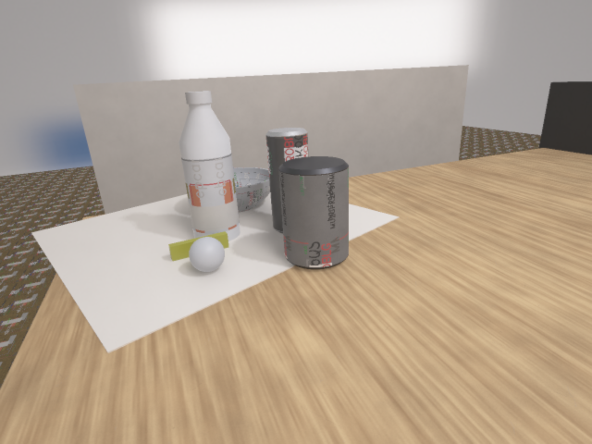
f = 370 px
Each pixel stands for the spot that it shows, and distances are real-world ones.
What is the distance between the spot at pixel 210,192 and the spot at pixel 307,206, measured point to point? 145mm
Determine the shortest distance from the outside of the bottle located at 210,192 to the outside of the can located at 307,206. 86mm
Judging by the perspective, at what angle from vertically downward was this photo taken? 69 deg
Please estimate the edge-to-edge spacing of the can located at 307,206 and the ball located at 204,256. 67mm
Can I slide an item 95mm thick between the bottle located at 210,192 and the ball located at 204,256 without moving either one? No
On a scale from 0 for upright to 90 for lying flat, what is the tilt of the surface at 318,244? 0 deg
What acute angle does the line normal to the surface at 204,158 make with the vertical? 89 deg
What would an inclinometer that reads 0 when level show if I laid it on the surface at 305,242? 90 deg
